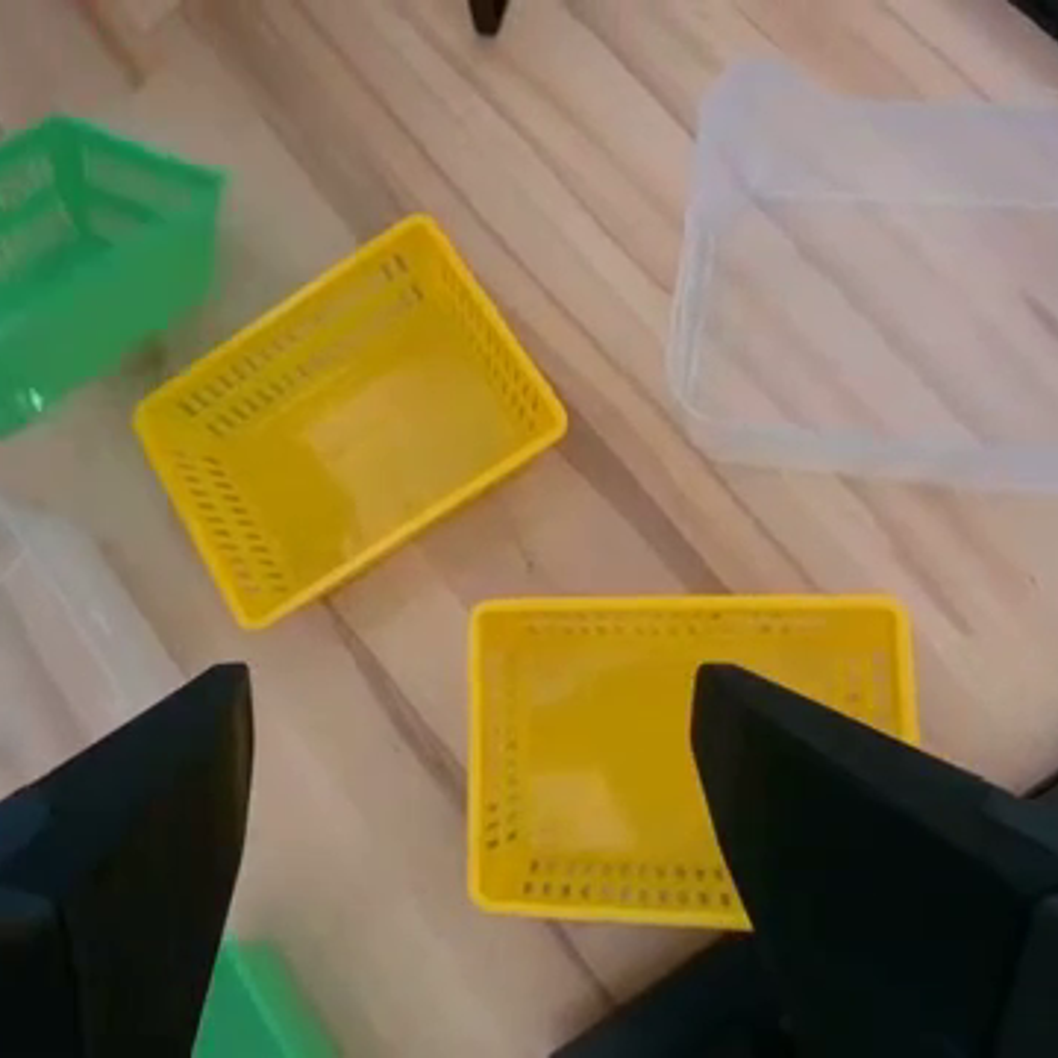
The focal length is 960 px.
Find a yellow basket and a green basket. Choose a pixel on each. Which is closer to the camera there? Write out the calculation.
Yellow basket: pixel (589, 818), depth: about 38.8 cm
Green basket: pixel (39, 251), depth: about 45.0 cm
Comparison: 38.8 < 45.0
Closer: yellow basket
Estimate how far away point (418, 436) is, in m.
0.43
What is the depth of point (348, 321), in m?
0.42
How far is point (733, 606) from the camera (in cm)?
33.9
